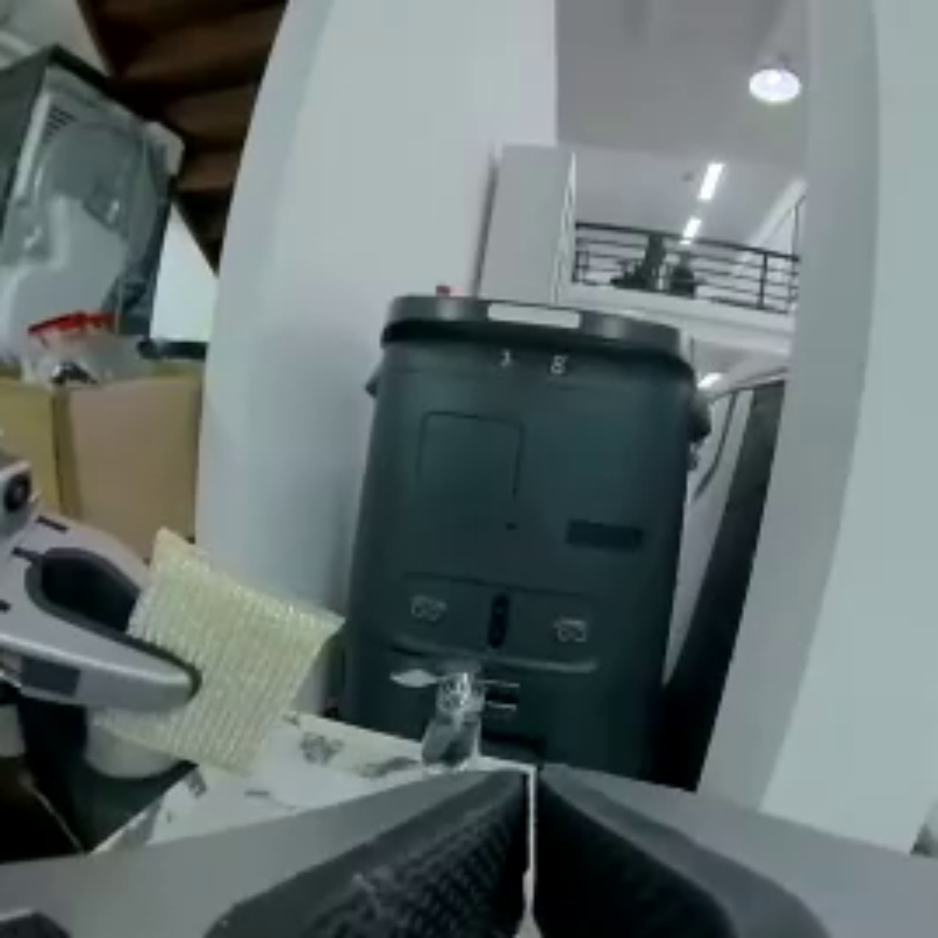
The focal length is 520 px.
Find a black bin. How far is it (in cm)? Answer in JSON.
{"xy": [531, 528], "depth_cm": 81.4}
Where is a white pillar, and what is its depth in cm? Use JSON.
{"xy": [901, 305], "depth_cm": 41.7}
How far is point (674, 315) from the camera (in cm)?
532.4
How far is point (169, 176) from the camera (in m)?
1.356
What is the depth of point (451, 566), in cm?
83.2
